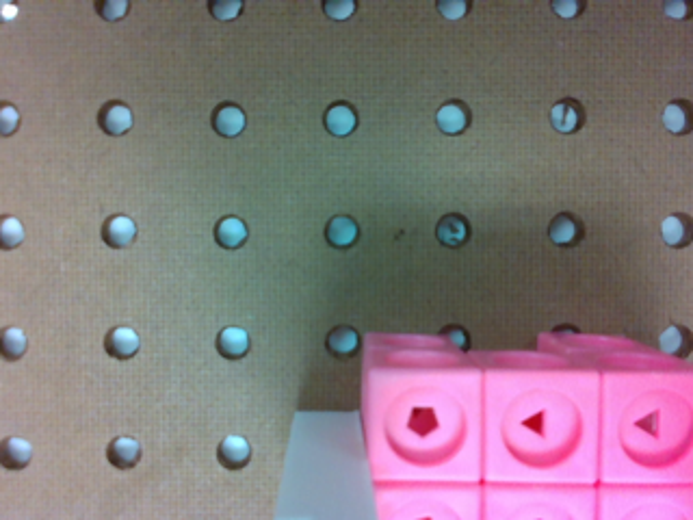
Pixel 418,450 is 3.9cm above the table.
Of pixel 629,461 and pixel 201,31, pixel 201,31 is lower.
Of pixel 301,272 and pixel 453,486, pixel 301,272 is lower.
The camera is 15.1cm above the table.
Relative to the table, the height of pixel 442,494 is 4.0cm.
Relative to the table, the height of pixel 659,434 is 3.9cm.
